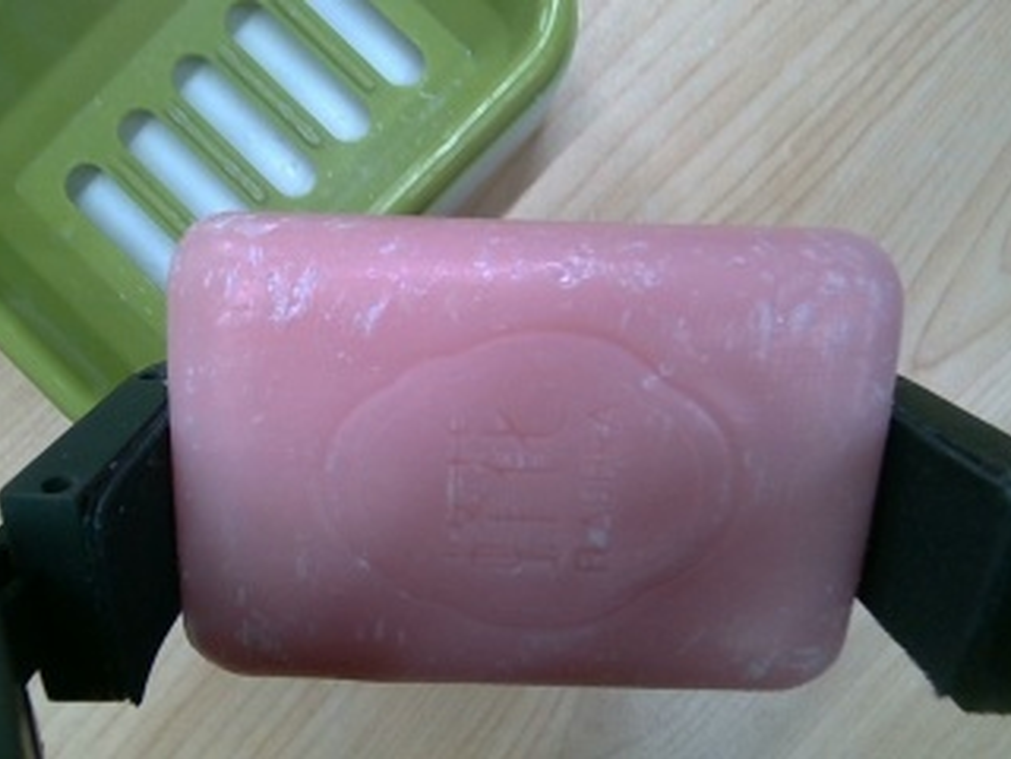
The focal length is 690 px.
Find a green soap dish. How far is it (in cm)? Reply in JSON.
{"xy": [77, 121], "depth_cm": 14.9}
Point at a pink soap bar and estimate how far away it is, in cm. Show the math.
Location: (529, 425)
Edges: (176, 442), (877, 462)
Size in pixels = √((877 - 176)² + (462 - 442)²) = 701 px
Actual size ≈ 7.5 cm
Distance = focal length × actual size / size in pixels = 690 × 7.5 / 701 = 7.4 cm
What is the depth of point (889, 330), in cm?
6.8
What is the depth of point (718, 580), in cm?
7.3
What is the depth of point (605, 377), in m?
0.067
